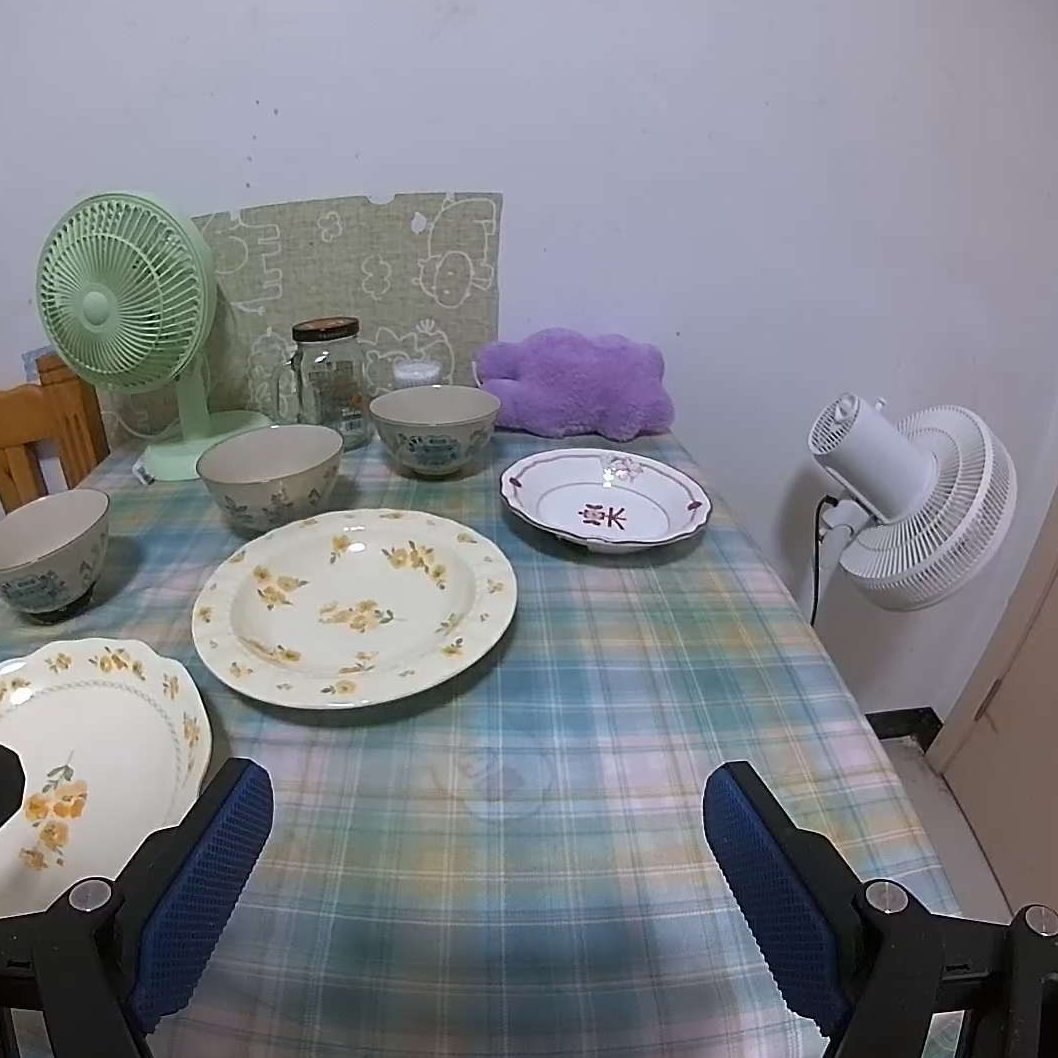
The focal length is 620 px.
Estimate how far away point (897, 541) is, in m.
0.621
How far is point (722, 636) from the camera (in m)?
0.395
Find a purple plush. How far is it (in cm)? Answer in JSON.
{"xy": [560, 383], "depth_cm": 65.1}
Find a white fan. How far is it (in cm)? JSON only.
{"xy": [932, 487], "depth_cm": 58.8}
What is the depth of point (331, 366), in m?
0.590
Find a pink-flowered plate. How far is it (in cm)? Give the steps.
Position in the image: (604, 500)
Endpoints: (501, 489), (708, 512)
Size in pixels = √((708 - 501)² + (512 - 489)²) = 208 px
True size ≈ 17.2 cm
Distance = focal length × true size / size in pixels = 620 × 17.2 / 208 = 51.3 cm
